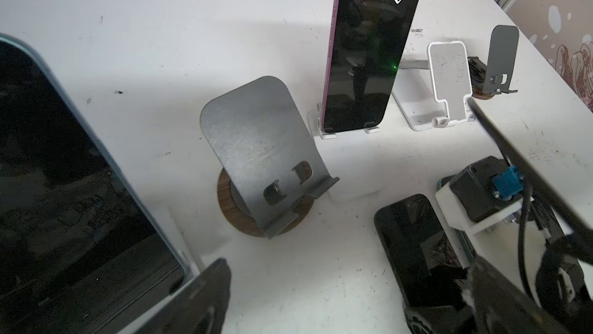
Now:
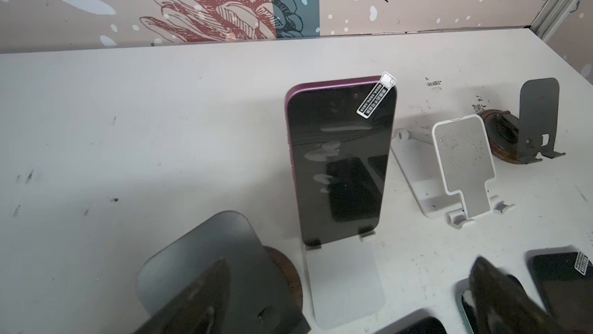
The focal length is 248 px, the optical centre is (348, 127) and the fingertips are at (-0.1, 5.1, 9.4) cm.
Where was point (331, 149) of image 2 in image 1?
[365, 29]
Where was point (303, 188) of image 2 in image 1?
[336, 66]
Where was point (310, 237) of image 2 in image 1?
[327, 125]
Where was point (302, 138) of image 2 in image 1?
[346, 12]
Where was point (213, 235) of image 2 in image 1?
[259, 94]
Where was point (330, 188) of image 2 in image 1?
[356, 71]
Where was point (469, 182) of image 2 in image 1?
[452, 94]
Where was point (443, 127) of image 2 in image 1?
[436, 47]
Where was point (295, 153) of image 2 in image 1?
[337, 26]
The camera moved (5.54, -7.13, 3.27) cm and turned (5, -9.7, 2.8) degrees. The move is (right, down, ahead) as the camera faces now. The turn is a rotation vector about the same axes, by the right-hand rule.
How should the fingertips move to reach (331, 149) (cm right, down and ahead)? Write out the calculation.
Match in image 1: (365, 29)
Lens distortion: small, but non-square pixels can throw off triangulation
Depth: about 16.7 cm
Right of the camera = (x - centre x) * depth / focal length = (331 - 348) * 16.7 / 248 = -1.1 cm
Down from the camera = (y - centre y) * depth / focal length = (149 - 127) * 16.7 / 248 = 1.5 cm
From the fingertips = (right, down, depth) - fingertips = (-1.1, 1.5, 16.7) - (-0.1, 5.1, 9.4) = (-1.0, -3.6, 7.3) cm
Between the fingers? no
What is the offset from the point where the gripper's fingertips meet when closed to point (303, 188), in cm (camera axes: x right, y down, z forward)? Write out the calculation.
Match in image 1: (336, 66)
Lens distortion: small, but non-square pixels can throw off triangulation
Depth: about 17.9 cm
Right of the camera: about -3.2 cm
Down from the camera: about 4.1 cm
From the fingertips = (right, down, depth) - fingertips = (-3.2, 4.1, 17.9) - (-0.1, 5.1, 9.4) = (-3.1, -1.0, 8.5) cm
Between the fingers? no
